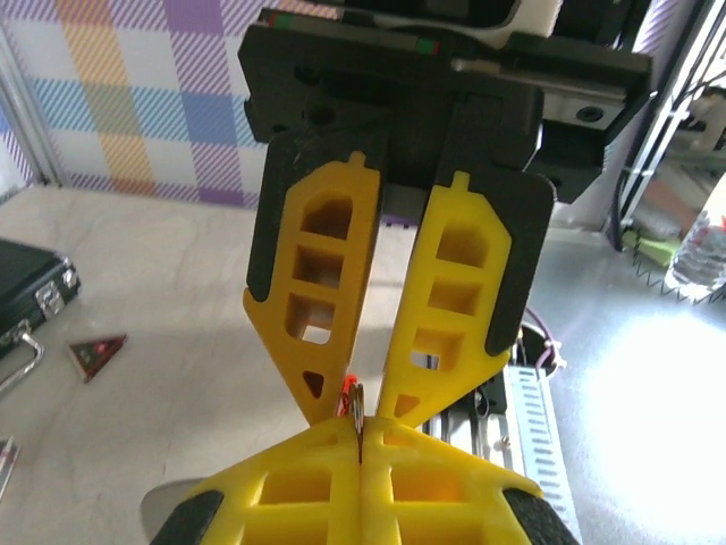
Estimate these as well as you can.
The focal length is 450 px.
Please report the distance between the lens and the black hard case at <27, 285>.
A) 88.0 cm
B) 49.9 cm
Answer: B)
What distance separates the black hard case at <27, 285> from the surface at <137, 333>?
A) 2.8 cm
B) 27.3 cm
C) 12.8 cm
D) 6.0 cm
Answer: C)
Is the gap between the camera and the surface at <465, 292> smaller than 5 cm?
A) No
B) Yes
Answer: A)
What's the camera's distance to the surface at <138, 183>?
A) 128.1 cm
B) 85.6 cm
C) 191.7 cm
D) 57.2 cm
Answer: B)
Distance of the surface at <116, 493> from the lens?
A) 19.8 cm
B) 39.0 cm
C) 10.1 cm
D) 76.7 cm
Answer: B)
